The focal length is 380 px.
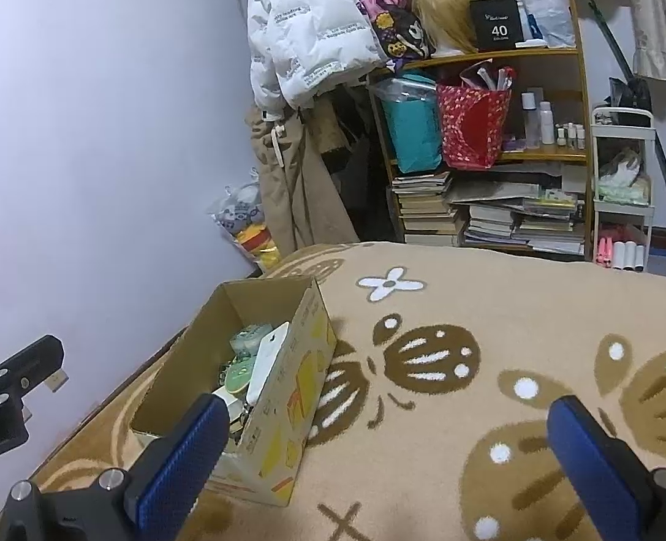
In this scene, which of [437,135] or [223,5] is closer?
[437,135]

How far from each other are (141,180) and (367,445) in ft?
4.012

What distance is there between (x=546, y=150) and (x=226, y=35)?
1.317 metres

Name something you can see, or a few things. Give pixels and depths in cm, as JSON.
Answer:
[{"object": "tan blanket", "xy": [513, 372], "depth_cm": 36.7}]

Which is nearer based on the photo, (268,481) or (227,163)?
(268,481)

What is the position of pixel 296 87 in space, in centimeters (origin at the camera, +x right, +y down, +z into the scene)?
(-11.0, -48.3, 91.8)

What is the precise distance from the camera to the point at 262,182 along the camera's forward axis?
1.349m

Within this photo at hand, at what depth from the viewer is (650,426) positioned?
0.242 metres

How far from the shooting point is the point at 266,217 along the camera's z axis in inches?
54.08

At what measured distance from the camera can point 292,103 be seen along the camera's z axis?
98.2 centimetres

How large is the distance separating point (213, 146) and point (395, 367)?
4.126 ft

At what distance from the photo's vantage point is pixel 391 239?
1439 millimetres

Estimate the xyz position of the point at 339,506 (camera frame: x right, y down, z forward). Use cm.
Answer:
(-0.1, 21.6, 30.1)

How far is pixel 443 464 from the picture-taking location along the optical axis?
30.5cm

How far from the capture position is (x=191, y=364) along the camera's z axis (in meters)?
0.418

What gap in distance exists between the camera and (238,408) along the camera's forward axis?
41.2 cm

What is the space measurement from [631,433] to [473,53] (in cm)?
105.5

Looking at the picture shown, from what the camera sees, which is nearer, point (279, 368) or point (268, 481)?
point (268, 481)
